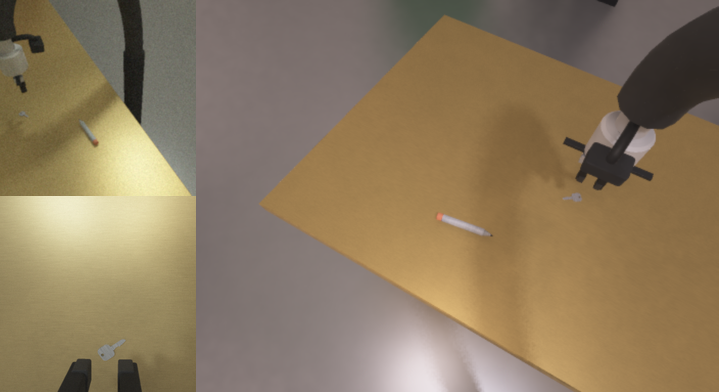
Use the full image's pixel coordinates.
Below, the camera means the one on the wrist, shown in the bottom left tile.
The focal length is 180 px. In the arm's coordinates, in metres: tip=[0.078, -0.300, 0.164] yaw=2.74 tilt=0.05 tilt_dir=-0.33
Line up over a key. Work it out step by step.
Key: at (109, 350)
Going straight down, the gripper lands at: (115, 324)
Error right in the picture ≈ -0.007 m
Error up in the picture ≈ -0.034 m
Picture right, in the arm's axes = (cos(yaw), sin(yaw)) = (cos(2.74), sin(2.74)) = (-0.920, 0.391)
Picture up, in the arm's axes = (-sin(yaw), cos(yaw)) = (-0.391, -0.920)
Move = error right × picture right + error up × picture up = -0.007 × (-0.920, 0.391) + (-0.034) × (-0.391, -0.920) = (0.020, 0.029) m
Target = tip + move = (0.078, -0.300) + (0.020, 0.029) = (0.098, -0.271) m
Distance to move = √(0.020² + 0.029²) = 0.035 m
Lined up already (within 0.02 m)? 0.035 ≥ 0.02, so no
